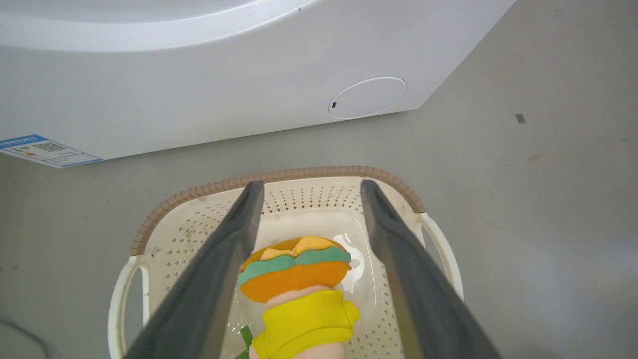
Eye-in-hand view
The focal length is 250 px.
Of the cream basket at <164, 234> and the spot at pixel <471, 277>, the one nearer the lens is the cream basket at <164, 234>.
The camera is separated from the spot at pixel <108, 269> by thirty-eight centimetres.
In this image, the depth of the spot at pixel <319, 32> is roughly twenty-two centimetres.
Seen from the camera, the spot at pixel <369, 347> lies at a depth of thirty-one centimetres.
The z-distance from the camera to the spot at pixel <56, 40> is eighteen centimetres.
